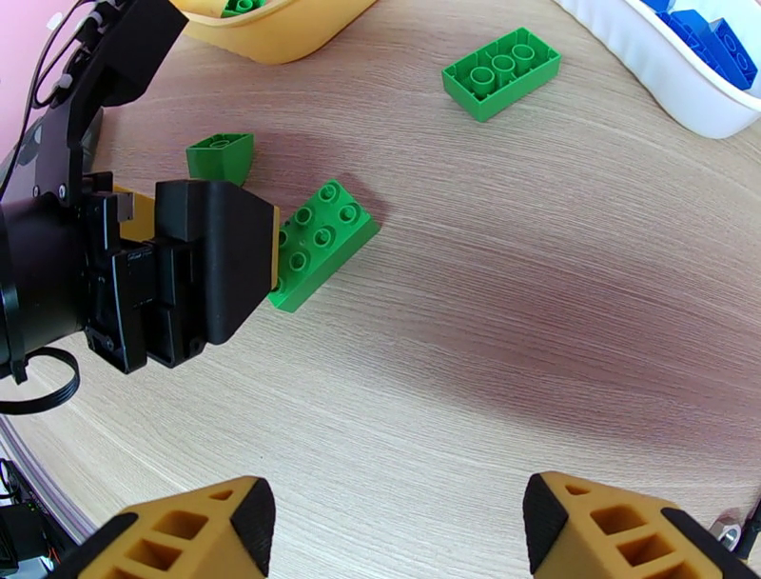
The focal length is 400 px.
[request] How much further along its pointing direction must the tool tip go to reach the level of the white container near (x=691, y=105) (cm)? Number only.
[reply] 12.3
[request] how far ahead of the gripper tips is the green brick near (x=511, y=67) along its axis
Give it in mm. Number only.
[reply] 168
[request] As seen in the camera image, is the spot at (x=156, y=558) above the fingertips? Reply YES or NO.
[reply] NO
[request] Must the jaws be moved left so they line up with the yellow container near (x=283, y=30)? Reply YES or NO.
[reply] YES
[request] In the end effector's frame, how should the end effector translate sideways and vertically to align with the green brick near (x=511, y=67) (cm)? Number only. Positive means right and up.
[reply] [6.4, 11.4]
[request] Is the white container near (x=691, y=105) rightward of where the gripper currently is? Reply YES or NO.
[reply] YES
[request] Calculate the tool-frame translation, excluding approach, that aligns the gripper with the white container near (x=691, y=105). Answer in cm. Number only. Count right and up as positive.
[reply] [16.2, 11.2]
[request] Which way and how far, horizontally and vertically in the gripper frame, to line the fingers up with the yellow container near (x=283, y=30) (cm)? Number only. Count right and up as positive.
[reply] [-6.8, 14.2]
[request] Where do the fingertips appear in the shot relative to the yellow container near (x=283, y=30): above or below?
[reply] below
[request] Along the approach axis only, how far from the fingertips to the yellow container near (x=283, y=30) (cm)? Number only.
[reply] 19.0
